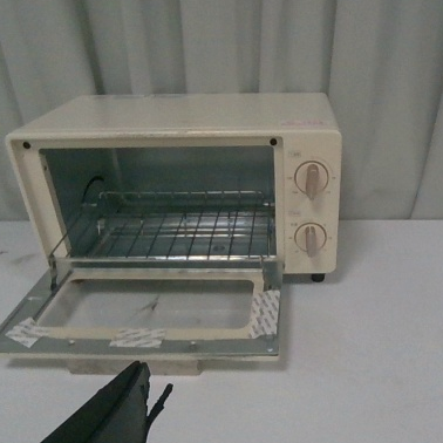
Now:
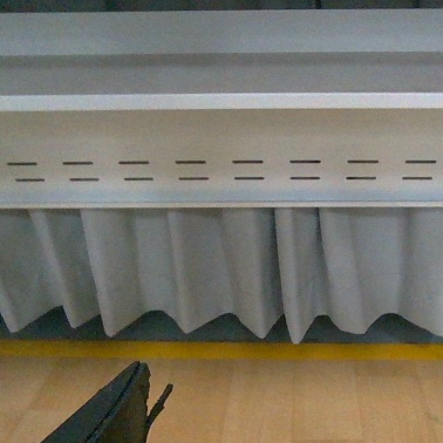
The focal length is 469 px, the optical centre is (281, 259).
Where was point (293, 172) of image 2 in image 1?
hidden
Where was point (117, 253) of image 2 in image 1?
hidden
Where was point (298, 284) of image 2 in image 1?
hidden
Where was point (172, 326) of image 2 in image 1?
hidden
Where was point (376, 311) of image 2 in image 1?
hidden
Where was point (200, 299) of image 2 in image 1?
hidden
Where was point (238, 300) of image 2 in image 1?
hidden
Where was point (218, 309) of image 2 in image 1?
hidden
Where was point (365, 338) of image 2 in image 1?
hidden
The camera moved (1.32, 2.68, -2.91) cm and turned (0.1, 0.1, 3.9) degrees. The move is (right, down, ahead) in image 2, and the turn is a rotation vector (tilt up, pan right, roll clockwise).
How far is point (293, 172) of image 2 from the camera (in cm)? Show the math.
Same point in image 1: hidden, so can't triangulate
Estimated depth ≈ 80.4 cm
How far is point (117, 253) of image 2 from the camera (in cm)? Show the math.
Same point in image 1: hidden, so can't triangulate
Estimated depth ≈ 90.6 cm
